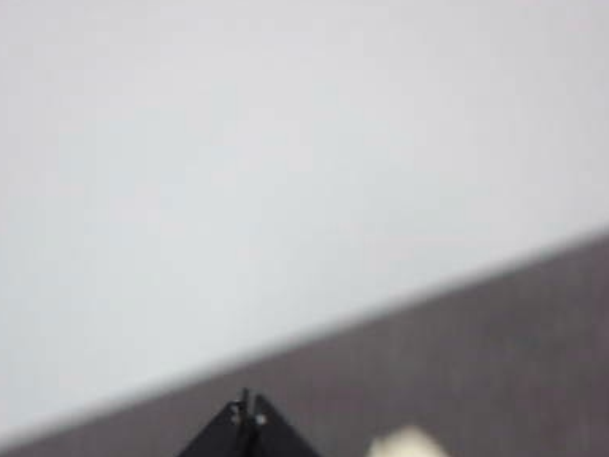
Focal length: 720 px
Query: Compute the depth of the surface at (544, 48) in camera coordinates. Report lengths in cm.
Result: 88.8 centimeters
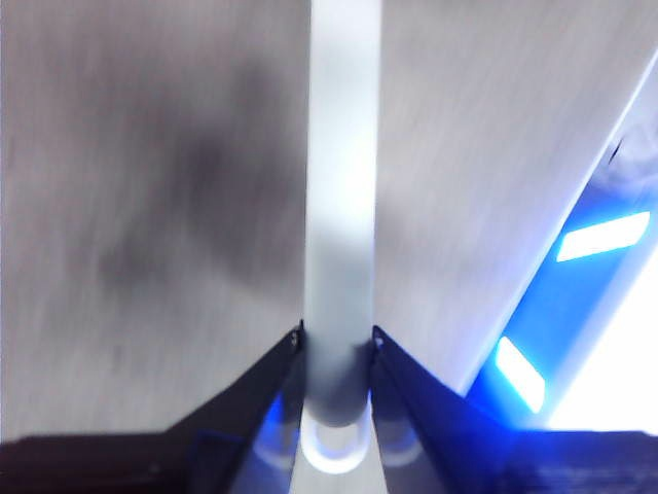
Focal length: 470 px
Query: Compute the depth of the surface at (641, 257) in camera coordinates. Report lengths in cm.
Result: 22.1 centimeters
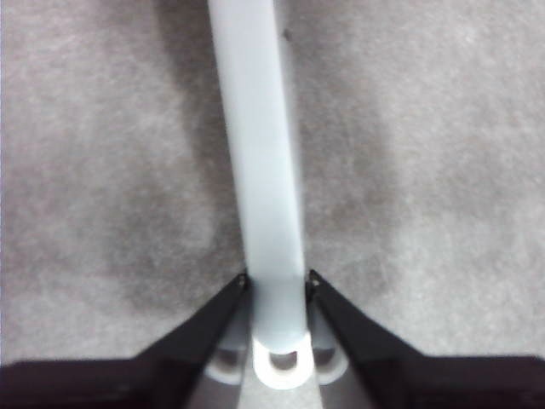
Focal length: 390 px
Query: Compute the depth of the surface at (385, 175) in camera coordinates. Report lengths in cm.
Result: 13.8 centimeters
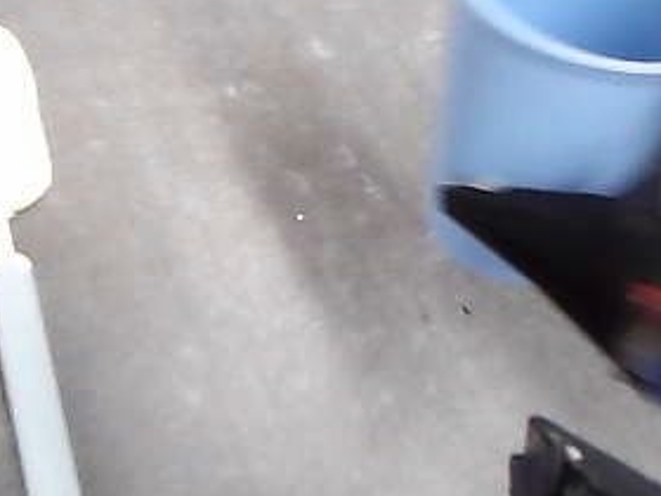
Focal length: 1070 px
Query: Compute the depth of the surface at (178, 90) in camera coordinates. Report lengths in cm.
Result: 55.3 centimeters
